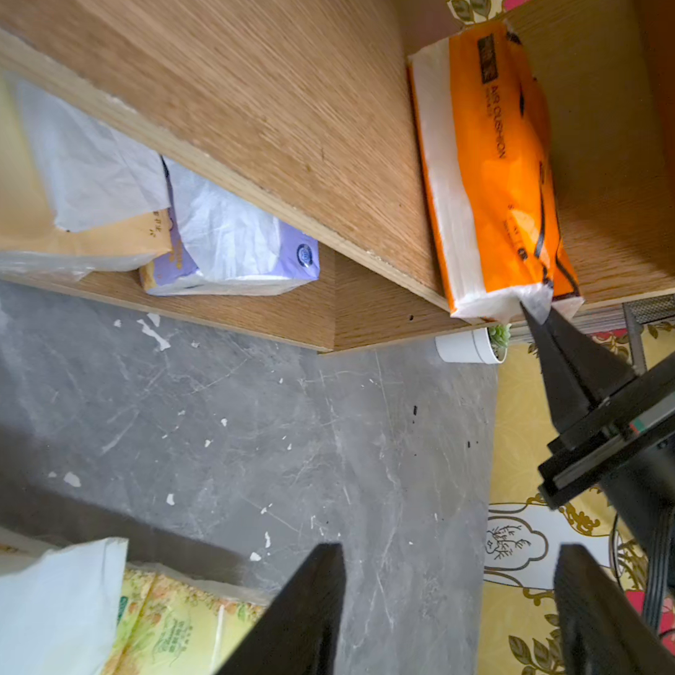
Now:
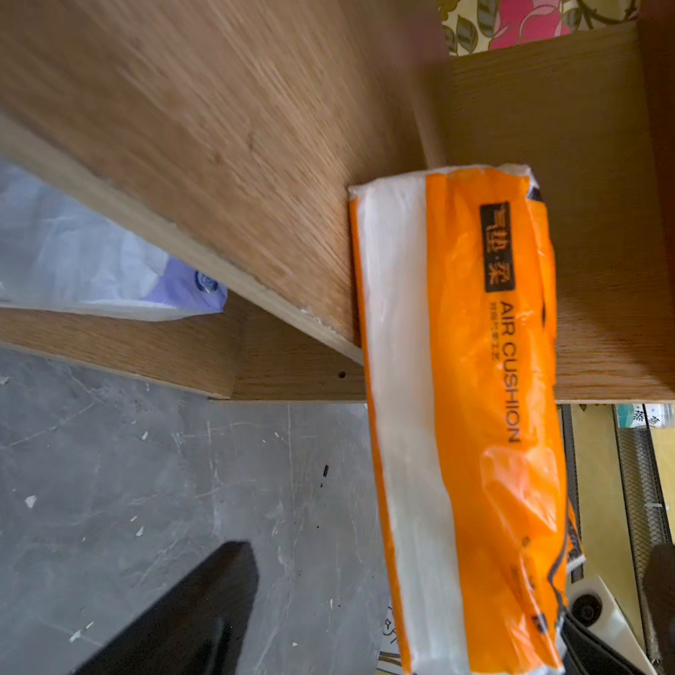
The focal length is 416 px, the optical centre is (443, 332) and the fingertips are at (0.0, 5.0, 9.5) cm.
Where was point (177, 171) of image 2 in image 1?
[291, 179]
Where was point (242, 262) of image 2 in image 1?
[329, 224]
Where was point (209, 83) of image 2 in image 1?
[296, 127]
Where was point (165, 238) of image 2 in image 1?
[289, 215]
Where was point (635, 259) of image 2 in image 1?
[638, 175]
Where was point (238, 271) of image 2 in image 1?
[328, 230]
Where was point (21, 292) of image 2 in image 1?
[210, 274]
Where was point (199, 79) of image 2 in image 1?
[292, 126]
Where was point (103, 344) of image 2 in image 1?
[247, 315]
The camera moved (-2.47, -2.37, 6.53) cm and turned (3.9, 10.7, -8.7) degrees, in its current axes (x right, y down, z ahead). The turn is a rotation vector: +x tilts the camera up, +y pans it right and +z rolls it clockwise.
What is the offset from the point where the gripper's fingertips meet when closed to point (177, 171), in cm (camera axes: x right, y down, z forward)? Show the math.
Same point in image 1: (291, 179)
Lens distortion: small, but non-square pixels can throw off triangulation
Depth ~ 8.0 cm
Right of the camera ~ -5.1 cm
Down from the camera ~ -2.9 cm
Offset = (right, down, depth) - fingertips = (-5.1, -2.9, 8.0) - (0.0, 5.0, 9.5) = (-5.1, -7.9, -1.5) cm
Between the fingers? no
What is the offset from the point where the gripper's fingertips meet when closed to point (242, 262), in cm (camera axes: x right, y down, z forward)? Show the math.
Same point in image 1: (329, 224)
Lens distortion: small, but non-square pixels can throw off triangulation
Depth ~ 9.7 cm
Right of the camera = (x - centre x) * depth / focal length = (242 - 443) * 9.7 / 416 = -4.7 cm
Down from the camera = (y - centre y) * depth / focal length = (262 - 332) * 9.7 / 416 = -1.6 cm
Offset = (right, down, depth) - fingertips = (-4.7, -1.6, 9.7) - (0.0, 5.0, 9.5) = (-4.7, -6.6, 0.2) cm
Between the fingers? no
